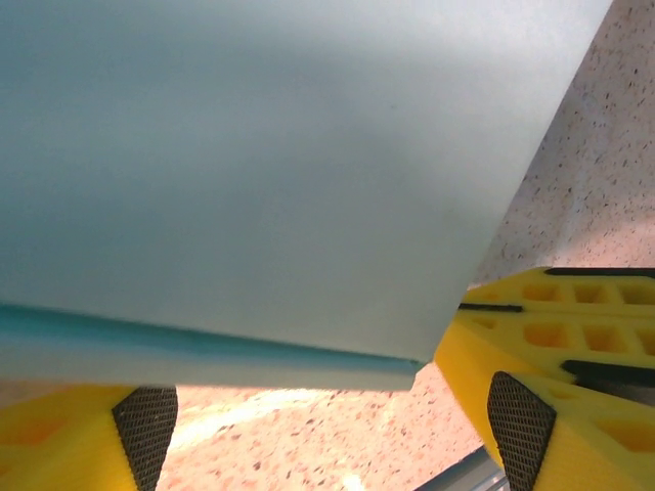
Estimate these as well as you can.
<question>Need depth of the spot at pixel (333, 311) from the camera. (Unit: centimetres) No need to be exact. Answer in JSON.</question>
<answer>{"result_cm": 7}</answer>
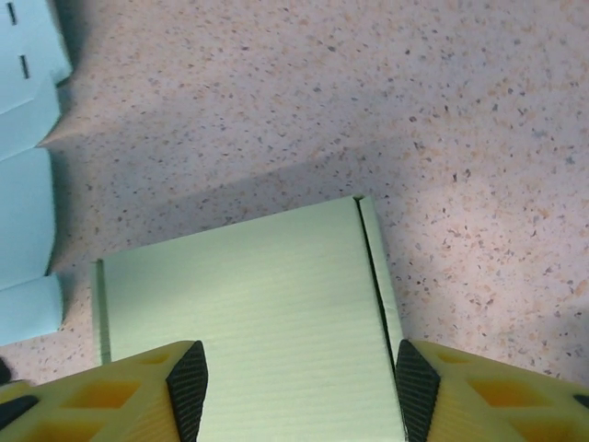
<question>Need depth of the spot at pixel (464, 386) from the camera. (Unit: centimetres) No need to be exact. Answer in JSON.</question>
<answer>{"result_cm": 7}</answer>
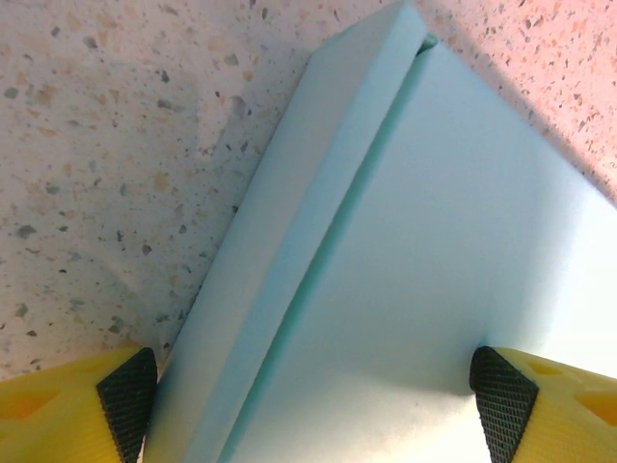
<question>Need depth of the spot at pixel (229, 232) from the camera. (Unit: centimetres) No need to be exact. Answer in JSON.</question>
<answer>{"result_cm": 9}</answer>
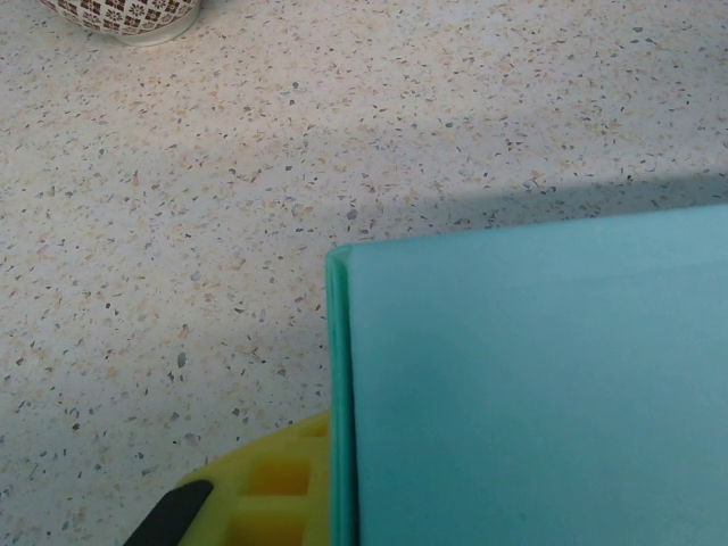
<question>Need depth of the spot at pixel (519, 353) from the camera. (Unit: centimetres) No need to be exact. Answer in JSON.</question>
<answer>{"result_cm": 6}</answer>
